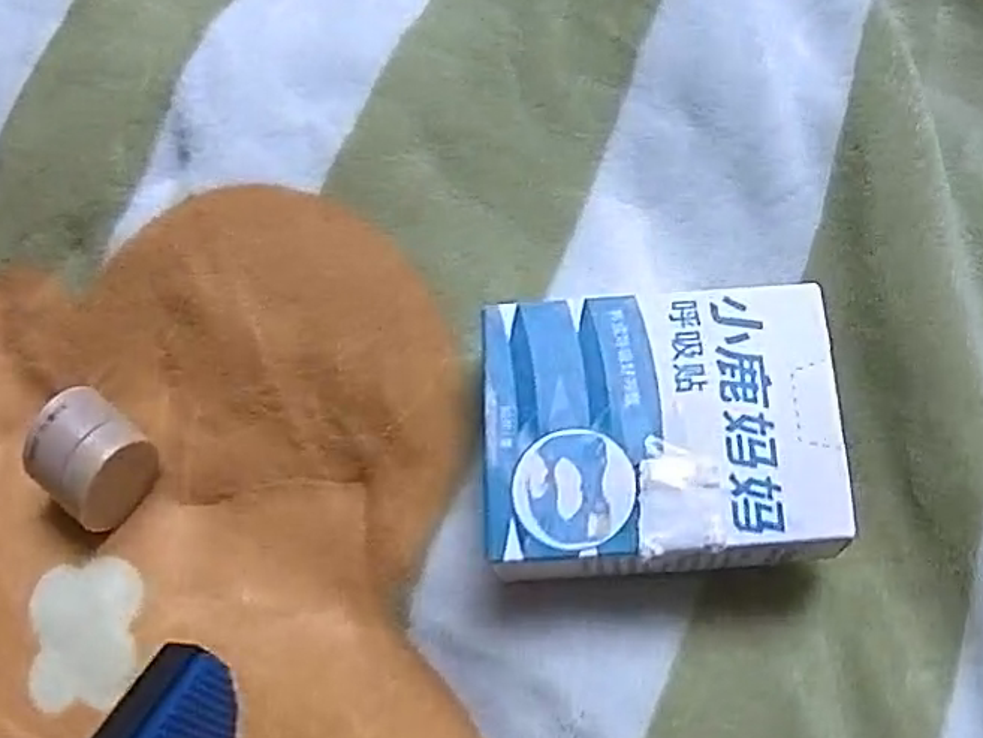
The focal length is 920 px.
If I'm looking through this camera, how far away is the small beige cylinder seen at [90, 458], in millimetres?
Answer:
I'd say 217 mm.
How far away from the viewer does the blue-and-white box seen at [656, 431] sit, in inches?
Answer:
Estimated at 8.0 in.
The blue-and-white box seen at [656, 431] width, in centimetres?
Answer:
Best guess: 8.0 cm.
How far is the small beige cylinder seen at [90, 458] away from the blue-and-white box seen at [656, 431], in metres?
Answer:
Around 0.148 m, point to point.
